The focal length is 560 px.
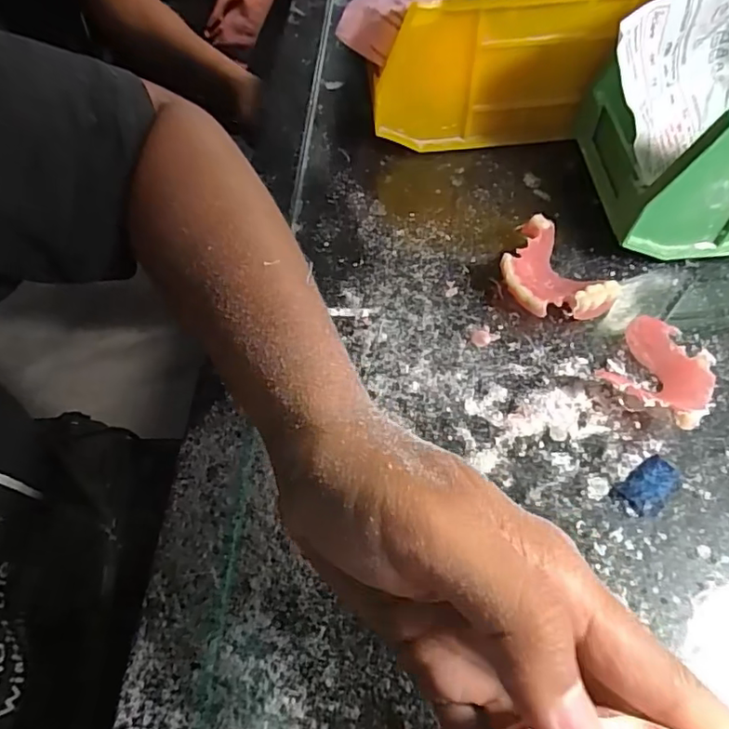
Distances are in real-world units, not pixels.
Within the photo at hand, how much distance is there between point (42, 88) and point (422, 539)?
0.231 m

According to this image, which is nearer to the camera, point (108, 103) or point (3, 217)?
point (3, 217)

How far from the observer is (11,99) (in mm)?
213

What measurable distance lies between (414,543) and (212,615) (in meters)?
0.128

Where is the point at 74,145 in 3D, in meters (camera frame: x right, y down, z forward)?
(-0.122, -0.093, 0.235)

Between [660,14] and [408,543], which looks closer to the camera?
[408,543]

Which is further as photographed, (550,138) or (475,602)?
(550,138)

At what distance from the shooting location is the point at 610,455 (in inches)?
9.51

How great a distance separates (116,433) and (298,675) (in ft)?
1.149

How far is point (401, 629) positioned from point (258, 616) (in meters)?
0.071

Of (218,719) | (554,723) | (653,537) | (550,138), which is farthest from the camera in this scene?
(550,138)

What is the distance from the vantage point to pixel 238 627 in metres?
0.214

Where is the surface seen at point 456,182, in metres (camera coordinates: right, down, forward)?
(0.055, -0.109, 0.333)

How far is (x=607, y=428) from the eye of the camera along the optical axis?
24.9 cm

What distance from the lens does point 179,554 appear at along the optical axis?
0.231m

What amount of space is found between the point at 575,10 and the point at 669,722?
0.997 feet

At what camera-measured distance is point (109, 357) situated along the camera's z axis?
46.71 inches

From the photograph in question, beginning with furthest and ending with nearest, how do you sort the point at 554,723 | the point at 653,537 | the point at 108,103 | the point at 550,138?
1. the point at 550,138
2. the point at 108,103
3. the point at 653,537
4. the point at 554,723

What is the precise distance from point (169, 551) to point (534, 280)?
21.2 cm

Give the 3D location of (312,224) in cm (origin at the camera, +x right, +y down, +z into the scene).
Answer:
(-3.0, -8.1, 32.0)

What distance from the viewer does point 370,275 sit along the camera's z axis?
300 millimetres

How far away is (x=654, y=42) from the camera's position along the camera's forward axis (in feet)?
0.869

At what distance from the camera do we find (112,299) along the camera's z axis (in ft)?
3.960
